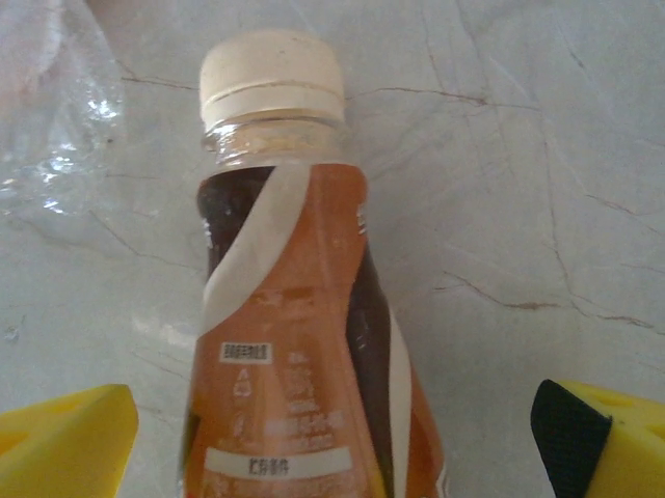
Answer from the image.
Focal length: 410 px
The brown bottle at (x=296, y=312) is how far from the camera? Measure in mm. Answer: 70 mm
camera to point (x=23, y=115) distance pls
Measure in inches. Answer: 4.9 in
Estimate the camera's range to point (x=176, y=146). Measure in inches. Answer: 4.6 in
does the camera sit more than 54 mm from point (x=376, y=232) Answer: yes
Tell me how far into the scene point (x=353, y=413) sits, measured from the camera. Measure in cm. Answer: 6.7 cm
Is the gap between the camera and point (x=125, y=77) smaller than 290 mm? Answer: yes
